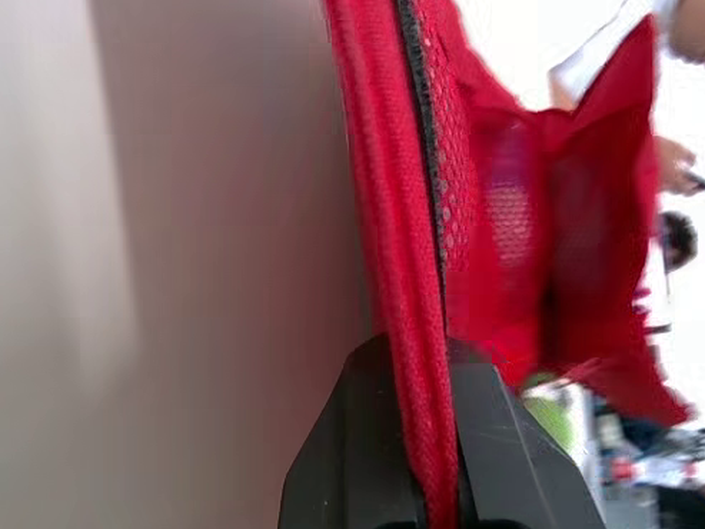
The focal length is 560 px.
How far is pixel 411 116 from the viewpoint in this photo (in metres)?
0.062

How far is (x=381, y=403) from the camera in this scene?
0.065 meters

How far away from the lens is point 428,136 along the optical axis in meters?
0.064

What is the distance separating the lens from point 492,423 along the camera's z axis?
0.201 ft

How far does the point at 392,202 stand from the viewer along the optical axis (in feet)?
0.195

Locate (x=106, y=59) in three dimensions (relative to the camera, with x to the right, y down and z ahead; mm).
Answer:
(-38, -32, 88)

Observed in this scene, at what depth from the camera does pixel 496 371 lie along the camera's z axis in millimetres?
68

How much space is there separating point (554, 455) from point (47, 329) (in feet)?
0.214

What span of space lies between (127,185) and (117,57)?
21 mm

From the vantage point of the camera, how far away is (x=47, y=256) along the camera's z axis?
7.5 cm

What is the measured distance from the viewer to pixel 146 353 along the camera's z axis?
0.083 m

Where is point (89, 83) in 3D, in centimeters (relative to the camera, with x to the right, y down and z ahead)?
(-3.9, -2.7, 8.5)

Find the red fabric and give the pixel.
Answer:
[498,209]

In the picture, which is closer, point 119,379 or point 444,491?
point 444,491

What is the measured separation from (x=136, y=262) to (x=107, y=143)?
1.9 cm

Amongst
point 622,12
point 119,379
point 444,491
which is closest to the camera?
point 444,491

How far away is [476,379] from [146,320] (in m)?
0.050

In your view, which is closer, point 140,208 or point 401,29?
point 401,29
